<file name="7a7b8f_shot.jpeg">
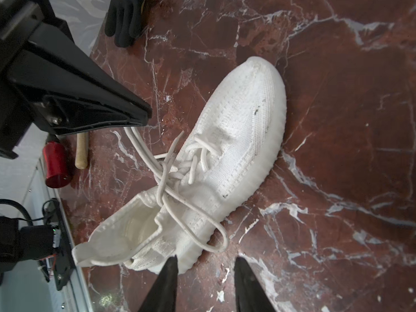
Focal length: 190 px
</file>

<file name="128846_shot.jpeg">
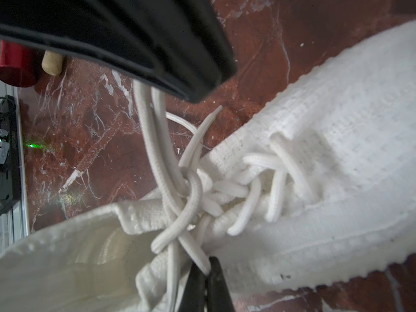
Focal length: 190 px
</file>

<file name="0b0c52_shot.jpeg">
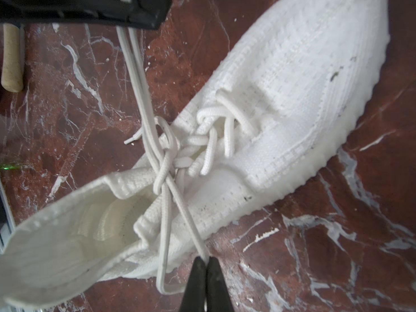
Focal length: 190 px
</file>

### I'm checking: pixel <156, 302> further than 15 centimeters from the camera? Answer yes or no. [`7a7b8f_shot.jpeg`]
No.

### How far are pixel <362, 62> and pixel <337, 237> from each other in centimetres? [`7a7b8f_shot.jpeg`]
13.6

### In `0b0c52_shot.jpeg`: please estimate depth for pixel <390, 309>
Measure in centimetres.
11.4

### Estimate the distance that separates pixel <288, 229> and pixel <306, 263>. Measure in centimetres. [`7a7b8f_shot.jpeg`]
2.7

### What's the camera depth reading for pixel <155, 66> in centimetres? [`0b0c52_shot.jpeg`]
18.6

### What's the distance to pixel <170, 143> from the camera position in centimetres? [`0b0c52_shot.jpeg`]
11.0

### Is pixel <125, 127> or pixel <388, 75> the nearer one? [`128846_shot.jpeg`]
pixel <388, 75>

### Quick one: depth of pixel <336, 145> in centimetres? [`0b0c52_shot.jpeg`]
11.4

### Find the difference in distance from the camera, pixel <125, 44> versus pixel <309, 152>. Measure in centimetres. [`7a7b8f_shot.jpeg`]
20.0

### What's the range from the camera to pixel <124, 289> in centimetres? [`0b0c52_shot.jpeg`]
19.1

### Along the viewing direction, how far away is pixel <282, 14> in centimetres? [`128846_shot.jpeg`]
14.0

